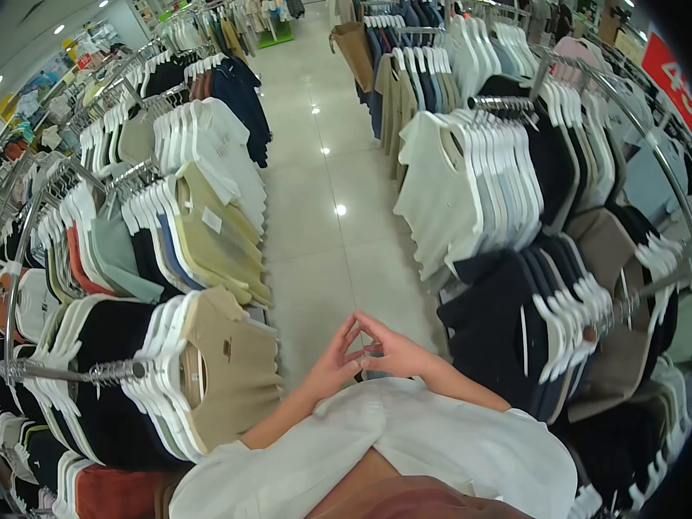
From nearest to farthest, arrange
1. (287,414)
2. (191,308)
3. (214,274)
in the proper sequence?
(287,414)
(191,308)
(214,274)

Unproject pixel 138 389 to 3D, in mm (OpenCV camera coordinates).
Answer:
(-451, 292, 401)

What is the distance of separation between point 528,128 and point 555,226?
272 mm

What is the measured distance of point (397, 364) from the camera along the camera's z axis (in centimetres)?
41.5

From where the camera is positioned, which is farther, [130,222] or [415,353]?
[130,222]

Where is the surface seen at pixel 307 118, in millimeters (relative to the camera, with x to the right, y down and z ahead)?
(-304, -1198, 2018)

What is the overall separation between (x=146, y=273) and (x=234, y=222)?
18.93 inches

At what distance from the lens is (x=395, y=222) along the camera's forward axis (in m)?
1.609

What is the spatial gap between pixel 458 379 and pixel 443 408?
0.077m

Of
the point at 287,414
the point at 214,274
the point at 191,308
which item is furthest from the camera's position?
the point at 214,274

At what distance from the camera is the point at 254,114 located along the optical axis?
137.0 cm

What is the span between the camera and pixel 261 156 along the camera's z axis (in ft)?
4.996

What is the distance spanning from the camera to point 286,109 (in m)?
2.198

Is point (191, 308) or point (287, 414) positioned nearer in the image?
point (287, 414)

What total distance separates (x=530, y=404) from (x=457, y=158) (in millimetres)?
635

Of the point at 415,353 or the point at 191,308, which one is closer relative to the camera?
the point at 415,353

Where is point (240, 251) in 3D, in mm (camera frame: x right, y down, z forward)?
(-422, -31, 1017)

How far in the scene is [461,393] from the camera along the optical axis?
0.368 meters

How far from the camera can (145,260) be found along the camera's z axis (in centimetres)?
61.8

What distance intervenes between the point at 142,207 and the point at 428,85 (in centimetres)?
103.1

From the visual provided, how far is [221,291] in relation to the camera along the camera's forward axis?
697mm

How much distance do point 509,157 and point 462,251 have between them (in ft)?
0.983

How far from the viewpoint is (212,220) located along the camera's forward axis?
82.7 centimetres
